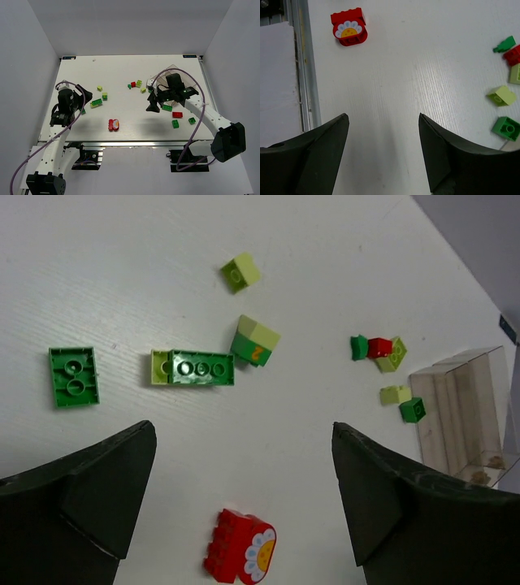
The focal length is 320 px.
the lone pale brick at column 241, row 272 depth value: 0.33 metres
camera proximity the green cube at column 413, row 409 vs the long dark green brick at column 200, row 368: The long dark green brick
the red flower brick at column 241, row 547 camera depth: 0.32 metres
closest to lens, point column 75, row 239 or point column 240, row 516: Point column 75, row 239
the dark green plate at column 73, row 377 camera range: 0.26 metres
